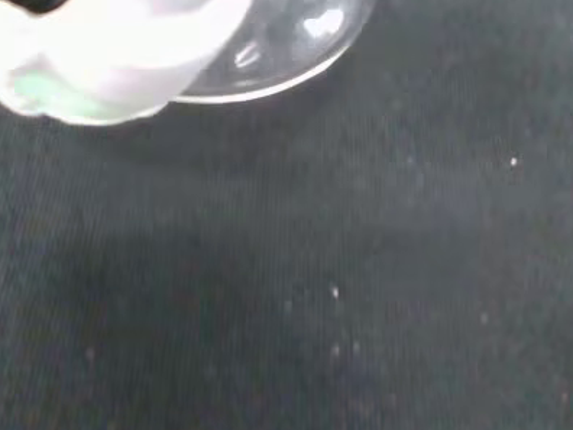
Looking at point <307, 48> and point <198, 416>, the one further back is point <307, 48>.
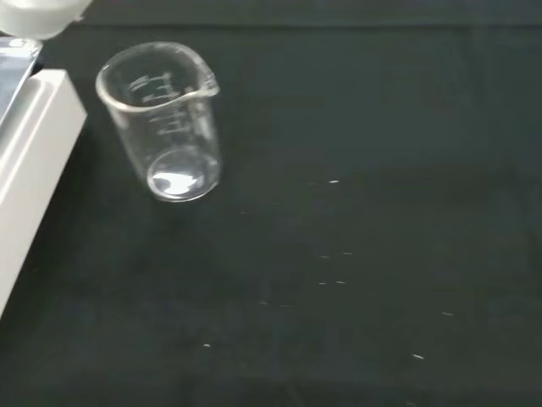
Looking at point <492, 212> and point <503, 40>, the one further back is point <503, 40>.
